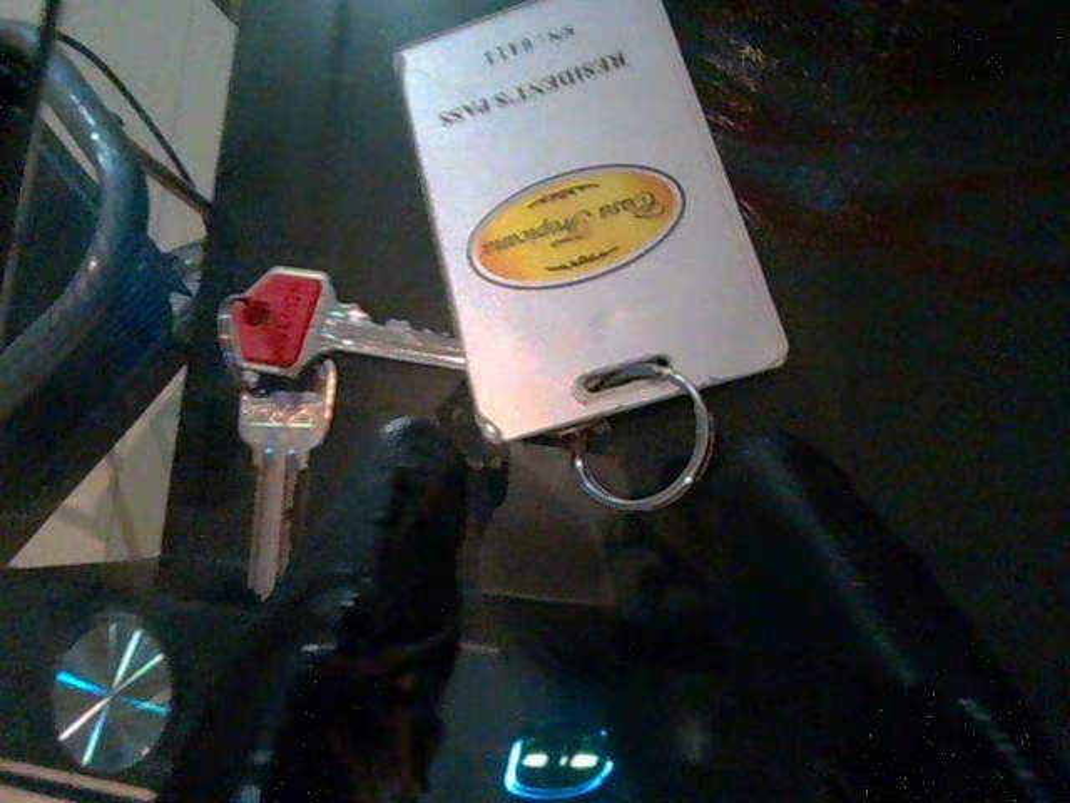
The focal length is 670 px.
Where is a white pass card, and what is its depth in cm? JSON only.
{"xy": [585, 214], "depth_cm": 11.4}
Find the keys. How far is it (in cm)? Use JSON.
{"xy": [288, 388], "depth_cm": 13.2}
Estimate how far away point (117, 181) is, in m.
0.351
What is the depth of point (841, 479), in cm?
8.5
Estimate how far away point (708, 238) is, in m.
0.108
